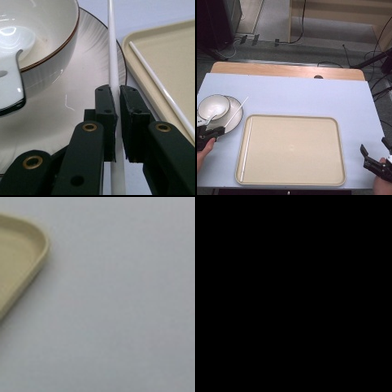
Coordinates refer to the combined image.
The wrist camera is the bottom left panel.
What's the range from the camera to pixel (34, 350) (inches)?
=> approx. 8.3 in
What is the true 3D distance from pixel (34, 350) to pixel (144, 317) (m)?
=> approx. 0.066 m
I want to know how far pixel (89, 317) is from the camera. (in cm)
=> approx. 23.2 cm
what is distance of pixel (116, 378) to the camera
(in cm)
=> approx. 20.1 cm
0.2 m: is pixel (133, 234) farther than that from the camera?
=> yes
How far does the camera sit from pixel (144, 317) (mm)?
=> approx. 235 mm
